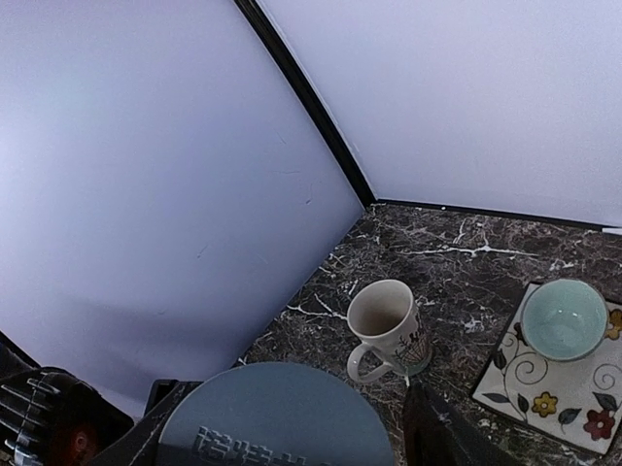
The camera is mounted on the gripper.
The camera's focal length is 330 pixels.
The floral tile sits, compared with the cream mug, to the right in the photo.
Best lateral move for the gripper to clear the pale green bowl located at [565, 320]: left.
The way the cream mug must go, vertically in the frame, to land at the floral tile is down.
For the floral tile versus the pale green bowl located at [565, 320] in the camera frame, the vertical direction is down.
